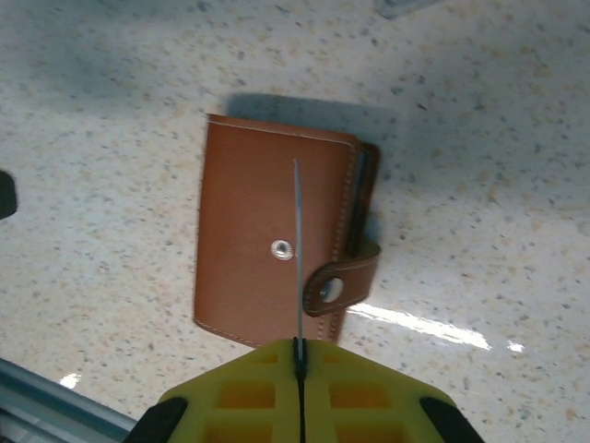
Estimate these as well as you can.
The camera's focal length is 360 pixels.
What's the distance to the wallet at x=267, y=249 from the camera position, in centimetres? 15.9 centimetres
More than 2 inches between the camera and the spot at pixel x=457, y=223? Yes
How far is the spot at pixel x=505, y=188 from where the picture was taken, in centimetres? 14.0 centimetres
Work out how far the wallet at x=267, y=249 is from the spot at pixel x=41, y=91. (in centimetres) 17.0 centimetres
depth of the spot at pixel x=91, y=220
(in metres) 0.218 metres
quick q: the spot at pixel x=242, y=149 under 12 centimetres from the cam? No
